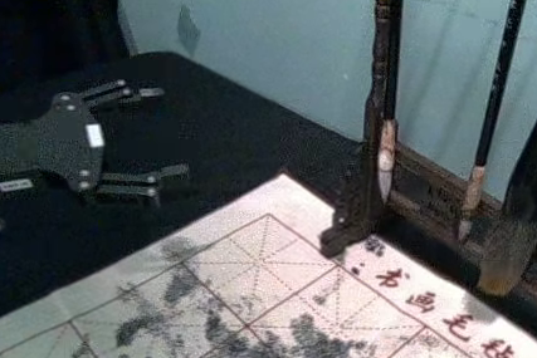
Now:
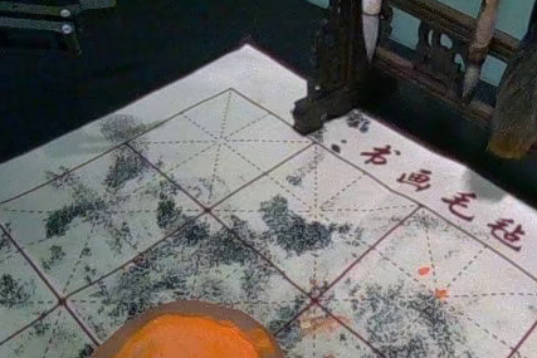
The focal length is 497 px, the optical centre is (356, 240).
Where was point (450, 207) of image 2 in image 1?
[450, 328]
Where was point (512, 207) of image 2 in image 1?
[503, 329]
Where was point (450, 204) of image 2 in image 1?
[450, 325]
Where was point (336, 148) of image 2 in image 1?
[355, 271]
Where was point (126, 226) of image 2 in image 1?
[180, 338]
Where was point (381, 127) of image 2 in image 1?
[394, 252]
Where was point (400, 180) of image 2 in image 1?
[408, 301]
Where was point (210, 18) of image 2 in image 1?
[253, 148]
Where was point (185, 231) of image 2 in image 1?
[228, 344]
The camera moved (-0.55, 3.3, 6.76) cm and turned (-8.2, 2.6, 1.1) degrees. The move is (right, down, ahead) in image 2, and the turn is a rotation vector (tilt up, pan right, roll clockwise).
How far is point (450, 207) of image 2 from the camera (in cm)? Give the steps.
In image 1: (450, 328)
Lens distortion: small
Without the rotation = (450, 328) rotated by (8.2, -2.6, -1.1) degrees = (427, 254)
Parallax in y = 254 - 207 = 47 px
Pixels from centre = 254 - 240 = 14 px
Depth = (focal length * move down - pixels from centre * move ahead) / parallax = (497 * 3.3 - 14 * 6.76) / 47 = (1640.1 - 94.64) / 47 = 1545.46 / 47 = 32.9 cm
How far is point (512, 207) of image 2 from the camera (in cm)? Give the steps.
In image 1: (503, 329)
Lens distortion: small
Without the rotation = (503, 329) rotated by (8.2, -2.6, -1.1) degrees = (478, 254)
Parallax in y = 254 - 207 = 47 px
Pixels from centre = 254 - 240 = 14 px
Depth = (focal length * move down - pixels from centre * move ahead) / parallax = (497 * 3.3 - 14 * 6.76) / 47 = (1640.1 - 94.64) / 47 = 1545.46 / 47 = 32.9 cm
